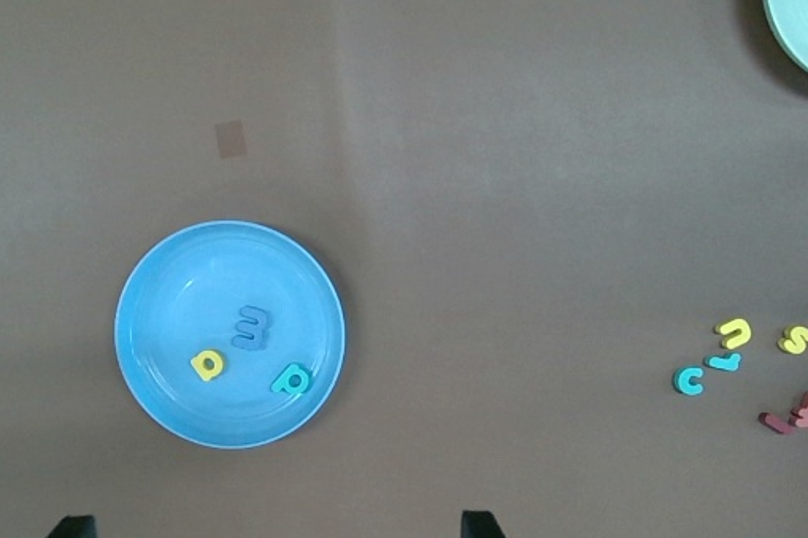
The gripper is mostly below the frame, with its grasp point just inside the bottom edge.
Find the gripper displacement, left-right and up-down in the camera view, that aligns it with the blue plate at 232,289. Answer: Left 6.8 centimetres / up 3.2 centimetres.
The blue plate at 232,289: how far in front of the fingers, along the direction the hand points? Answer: 38.0 centimetres.
